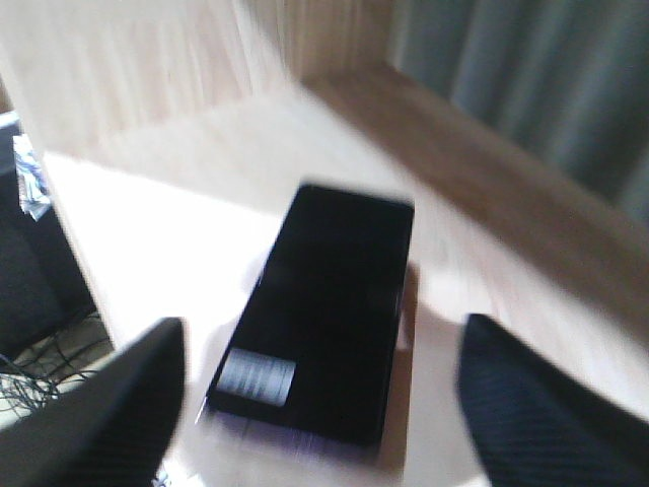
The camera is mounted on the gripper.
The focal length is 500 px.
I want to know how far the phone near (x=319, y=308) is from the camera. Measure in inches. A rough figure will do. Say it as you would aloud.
ten inches
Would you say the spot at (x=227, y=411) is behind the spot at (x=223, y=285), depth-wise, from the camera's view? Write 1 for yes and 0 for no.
0
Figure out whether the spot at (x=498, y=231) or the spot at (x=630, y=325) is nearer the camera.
the spot at (x=630, y=325)
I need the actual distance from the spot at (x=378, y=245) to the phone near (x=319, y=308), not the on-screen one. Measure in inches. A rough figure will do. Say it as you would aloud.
two inches
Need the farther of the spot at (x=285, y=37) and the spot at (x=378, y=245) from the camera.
the spot at (x=285, y=37)
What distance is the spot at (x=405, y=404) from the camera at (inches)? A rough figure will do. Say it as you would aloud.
nine inches
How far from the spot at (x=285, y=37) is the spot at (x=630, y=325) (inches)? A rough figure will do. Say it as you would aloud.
twelve inches
